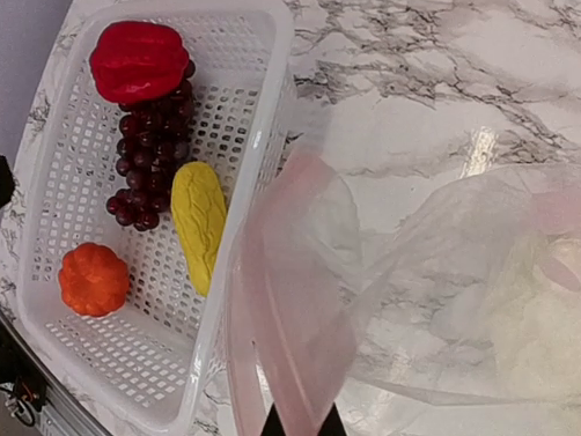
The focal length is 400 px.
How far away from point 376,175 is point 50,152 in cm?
32.5

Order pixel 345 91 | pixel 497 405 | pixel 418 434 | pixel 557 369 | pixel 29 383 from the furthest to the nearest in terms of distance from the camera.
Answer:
pixel 29 383, pixel 345 91, pixel 418 434, pixel 497 405, pixel 557 369

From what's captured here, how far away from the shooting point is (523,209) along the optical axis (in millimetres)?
268

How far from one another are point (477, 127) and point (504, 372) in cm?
19.3

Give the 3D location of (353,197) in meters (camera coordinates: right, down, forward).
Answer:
(0.052, -0.017, 0.327)

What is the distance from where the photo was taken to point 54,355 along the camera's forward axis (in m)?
0.327

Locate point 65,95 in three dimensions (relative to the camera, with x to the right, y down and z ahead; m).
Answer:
(-0.235, -0.125, 0.356)

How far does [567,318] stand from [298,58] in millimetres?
323

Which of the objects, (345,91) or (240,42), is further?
(345,91)

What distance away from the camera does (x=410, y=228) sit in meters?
0.306

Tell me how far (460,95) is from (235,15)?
18.9 centimetres

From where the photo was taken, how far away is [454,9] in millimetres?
297

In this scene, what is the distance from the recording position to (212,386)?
374 millimetres

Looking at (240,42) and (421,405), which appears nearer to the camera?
(421,405)

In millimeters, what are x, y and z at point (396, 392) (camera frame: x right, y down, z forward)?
(86, 143, 298)

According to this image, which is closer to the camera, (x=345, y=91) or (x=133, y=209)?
(x=345, y=91)

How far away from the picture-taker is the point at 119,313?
1.353 feet

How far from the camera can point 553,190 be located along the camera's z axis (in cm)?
25.8

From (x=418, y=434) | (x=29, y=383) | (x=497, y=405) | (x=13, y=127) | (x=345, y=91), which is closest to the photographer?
(x=497, y=405)

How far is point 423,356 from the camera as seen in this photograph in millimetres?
292

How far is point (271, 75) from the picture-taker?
0.247 meters

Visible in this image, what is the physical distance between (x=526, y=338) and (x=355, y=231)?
0.162 m

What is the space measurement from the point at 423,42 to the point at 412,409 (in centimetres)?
30.9
